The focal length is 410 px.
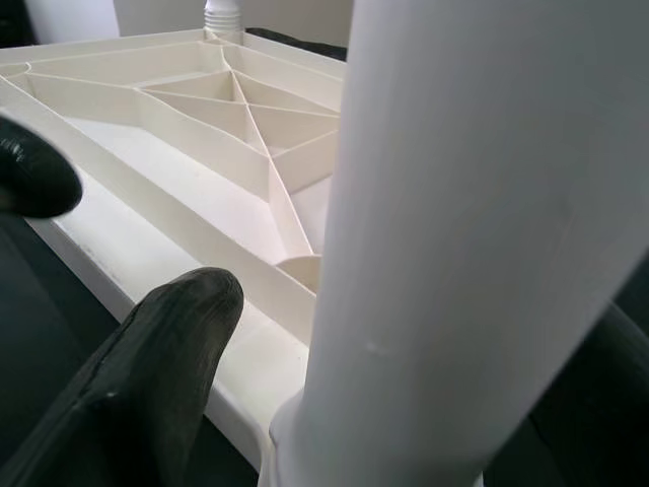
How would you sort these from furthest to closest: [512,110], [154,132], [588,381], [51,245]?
[154,132] → [51,245] → [588,381] → [512,110]

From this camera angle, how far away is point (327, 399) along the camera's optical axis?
66mm

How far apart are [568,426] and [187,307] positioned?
65mm

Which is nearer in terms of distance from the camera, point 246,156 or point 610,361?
point 610,361

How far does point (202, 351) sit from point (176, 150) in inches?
10.06

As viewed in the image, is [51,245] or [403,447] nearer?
[403,447]

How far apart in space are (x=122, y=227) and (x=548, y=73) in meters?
0.205

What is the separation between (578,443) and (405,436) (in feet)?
0.089

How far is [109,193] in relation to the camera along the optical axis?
22.9 cm

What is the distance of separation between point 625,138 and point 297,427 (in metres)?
0.068

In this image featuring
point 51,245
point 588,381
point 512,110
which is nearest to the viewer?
point 512,110

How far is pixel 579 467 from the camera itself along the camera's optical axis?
0.062 metres

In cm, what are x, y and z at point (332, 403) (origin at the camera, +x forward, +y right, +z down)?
(6.6, 0.1, 2.6)

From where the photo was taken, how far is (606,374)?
0.201ft

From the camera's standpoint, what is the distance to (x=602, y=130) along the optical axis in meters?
0.042

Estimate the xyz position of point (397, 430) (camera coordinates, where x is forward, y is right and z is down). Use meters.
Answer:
(0.060, 0.011, 0.028)

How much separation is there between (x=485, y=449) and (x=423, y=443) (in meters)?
0.013

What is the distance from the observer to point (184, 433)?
6.6cm

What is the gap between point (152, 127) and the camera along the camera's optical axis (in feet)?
1.044

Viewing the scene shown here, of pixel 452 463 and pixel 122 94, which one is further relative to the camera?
pixel 122 94

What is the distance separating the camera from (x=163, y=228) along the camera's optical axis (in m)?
0.203

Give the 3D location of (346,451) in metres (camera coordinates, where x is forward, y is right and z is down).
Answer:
(0.066, 0.004, 0.034)

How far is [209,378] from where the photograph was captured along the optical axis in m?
0.076
